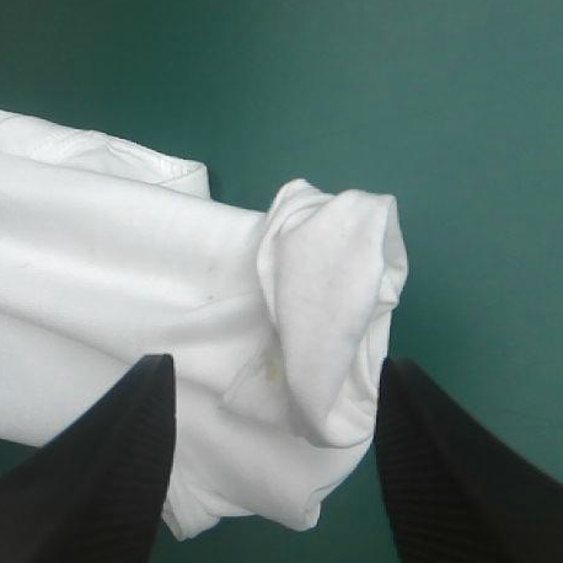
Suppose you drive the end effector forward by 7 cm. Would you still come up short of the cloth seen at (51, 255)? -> Yes
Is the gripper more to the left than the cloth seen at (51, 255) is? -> No
